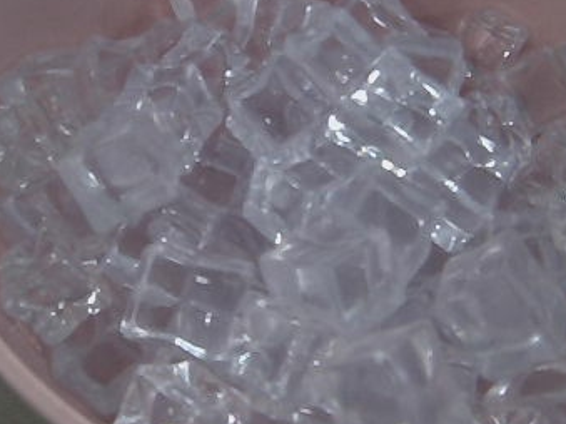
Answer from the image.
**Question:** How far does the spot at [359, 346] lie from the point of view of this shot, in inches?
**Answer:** 6.4 in

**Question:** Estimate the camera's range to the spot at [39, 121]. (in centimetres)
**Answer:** 18.8 cm

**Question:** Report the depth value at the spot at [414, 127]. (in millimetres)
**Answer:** 203 mm

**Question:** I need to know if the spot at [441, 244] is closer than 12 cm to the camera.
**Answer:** no

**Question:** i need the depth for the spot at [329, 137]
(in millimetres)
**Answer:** 205 mm

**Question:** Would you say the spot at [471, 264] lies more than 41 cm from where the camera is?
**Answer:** no

